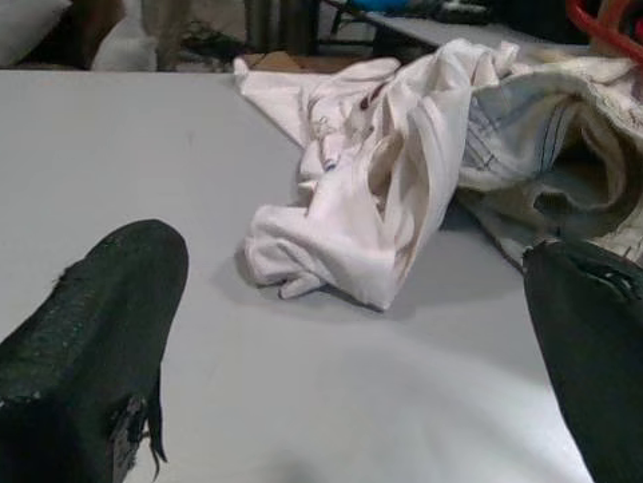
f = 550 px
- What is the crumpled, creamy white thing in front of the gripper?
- It is a piece of soft fabric, bunched up in folds.
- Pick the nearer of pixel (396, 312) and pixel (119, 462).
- Pixel (119, 462).
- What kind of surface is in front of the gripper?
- A smooth, pale grey tabletop
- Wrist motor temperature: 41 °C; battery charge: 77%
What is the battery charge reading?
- The battery charge is 77%.
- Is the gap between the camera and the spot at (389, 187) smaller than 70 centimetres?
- Yes.
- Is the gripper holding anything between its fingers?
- No, nothing
